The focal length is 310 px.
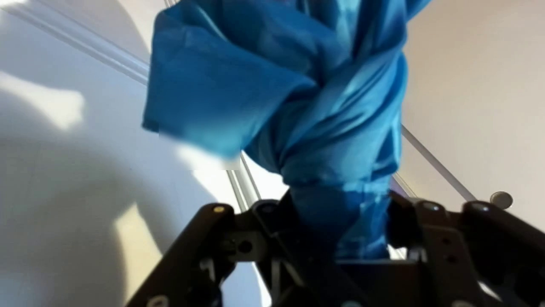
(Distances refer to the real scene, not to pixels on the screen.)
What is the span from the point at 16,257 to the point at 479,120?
51.34 inches

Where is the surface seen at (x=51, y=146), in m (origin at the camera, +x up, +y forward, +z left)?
(0.005, 0.167, 0.120)

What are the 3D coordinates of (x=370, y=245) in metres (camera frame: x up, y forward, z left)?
(-0.033, 0.113, -0.035)

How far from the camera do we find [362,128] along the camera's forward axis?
0.10 metres

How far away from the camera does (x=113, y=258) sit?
148 millimetres

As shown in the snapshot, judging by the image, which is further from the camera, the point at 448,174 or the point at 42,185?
the point at 448,174

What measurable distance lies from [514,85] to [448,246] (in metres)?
1.29

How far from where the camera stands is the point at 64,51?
23.6 centimetres

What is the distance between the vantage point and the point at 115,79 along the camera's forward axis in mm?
259

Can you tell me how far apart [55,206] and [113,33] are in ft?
0.73

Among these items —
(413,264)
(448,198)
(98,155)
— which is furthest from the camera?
(448,198)

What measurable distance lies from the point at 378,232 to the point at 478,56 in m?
1.37

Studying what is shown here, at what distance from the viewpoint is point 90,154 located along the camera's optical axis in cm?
18.2

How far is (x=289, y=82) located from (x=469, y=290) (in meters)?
0.07

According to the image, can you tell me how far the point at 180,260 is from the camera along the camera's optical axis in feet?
0.31

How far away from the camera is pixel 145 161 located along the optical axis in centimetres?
21.3

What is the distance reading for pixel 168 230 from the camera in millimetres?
184

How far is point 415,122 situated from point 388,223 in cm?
127.3

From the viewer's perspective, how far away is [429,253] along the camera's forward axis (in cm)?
8.8

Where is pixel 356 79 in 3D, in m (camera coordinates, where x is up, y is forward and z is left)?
(0.023, 0.097, -0.025)

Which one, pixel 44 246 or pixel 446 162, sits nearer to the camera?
pixel 44 246

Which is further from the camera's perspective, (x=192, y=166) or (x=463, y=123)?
(x=463, y=123)

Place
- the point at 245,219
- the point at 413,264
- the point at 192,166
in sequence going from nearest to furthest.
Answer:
the point at 413,264 → the point at 245,219 → the point at 192,166
